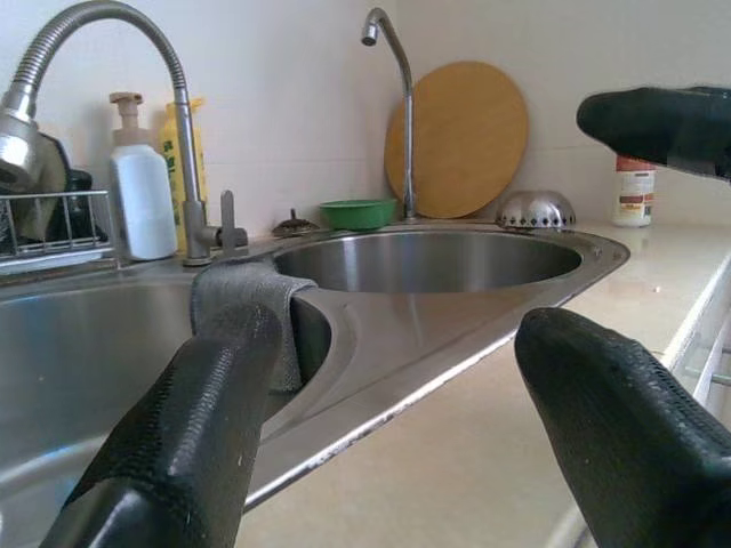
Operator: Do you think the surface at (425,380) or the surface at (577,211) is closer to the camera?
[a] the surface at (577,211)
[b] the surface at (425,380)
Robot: [b]
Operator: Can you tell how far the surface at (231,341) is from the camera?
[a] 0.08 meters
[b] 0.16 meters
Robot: [a]
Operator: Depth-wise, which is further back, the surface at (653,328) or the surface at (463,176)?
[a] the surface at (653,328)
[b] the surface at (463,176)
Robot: [b]
